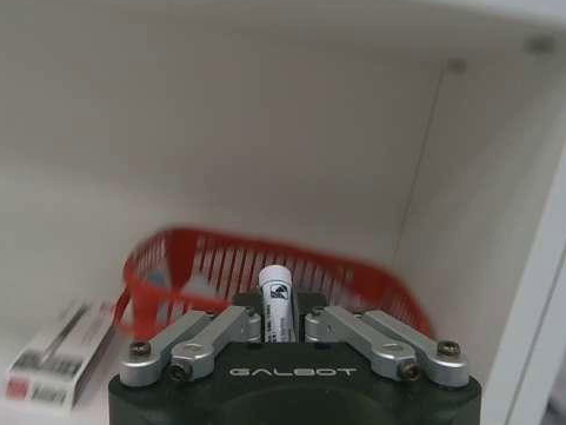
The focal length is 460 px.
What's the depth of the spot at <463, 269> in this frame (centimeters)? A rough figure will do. Its depth is about 35 centimeters.
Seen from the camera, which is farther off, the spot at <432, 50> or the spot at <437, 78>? It would be the spot at <437, 78>.
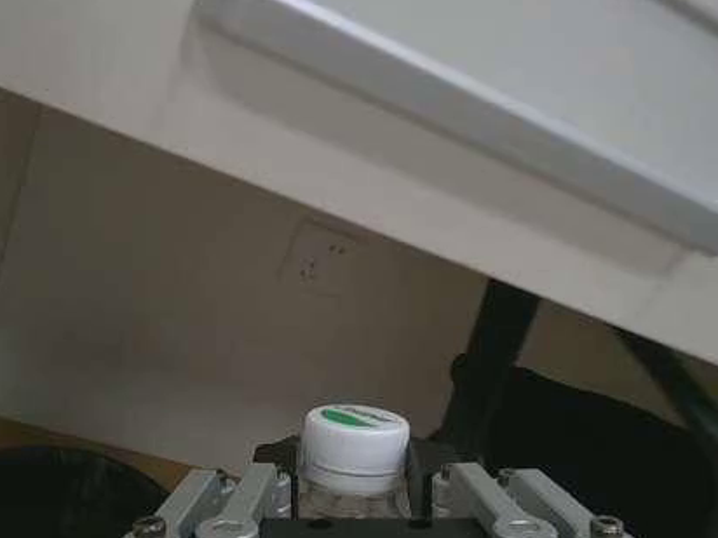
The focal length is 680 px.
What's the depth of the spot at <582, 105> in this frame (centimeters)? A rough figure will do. Its depth is about 27 centimeters.
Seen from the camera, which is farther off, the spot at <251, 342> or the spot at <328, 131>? It would be the spot at <251, 342>.
